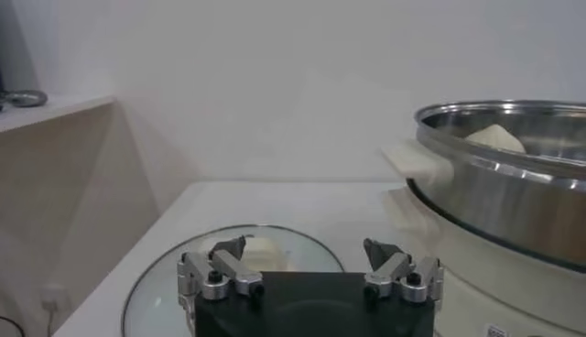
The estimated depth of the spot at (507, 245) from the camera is 0.228 m.
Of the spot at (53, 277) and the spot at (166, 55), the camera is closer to the spot at (166, 55).
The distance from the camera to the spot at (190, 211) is 0.592 m.
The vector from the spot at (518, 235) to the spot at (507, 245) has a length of 0.011 m.
